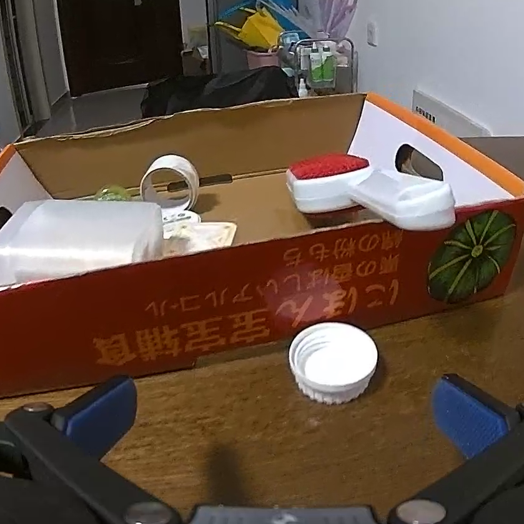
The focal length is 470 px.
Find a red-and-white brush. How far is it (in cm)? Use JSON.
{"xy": [370, 194], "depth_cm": 21.9}
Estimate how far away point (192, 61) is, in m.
3.885
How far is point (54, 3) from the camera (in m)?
3.543
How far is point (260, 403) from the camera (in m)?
0.213
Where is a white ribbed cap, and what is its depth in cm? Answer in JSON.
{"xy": [331, 362], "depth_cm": 21.4}
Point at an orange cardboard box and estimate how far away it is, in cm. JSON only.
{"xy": [225, 322], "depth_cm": 21.8}
